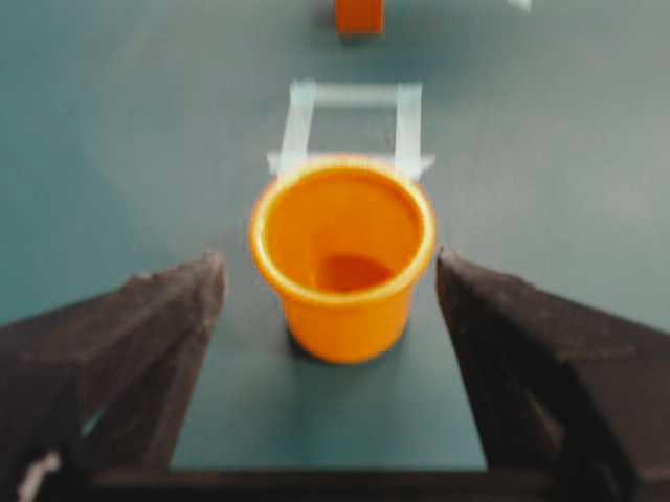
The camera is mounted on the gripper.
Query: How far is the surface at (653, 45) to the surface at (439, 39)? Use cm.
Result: 10.7 centimetres
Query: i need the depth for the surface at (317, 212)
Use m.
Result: 0.225 metres
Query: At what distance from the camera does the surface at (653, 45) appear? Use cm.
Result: 33.1 centimetres
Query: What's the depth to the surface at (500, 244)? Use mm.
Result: 259 millimetres
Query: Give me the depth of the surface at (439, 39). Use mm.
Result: 343 millimetres
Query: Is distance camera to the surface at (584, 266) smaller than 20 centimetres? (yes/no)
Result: no
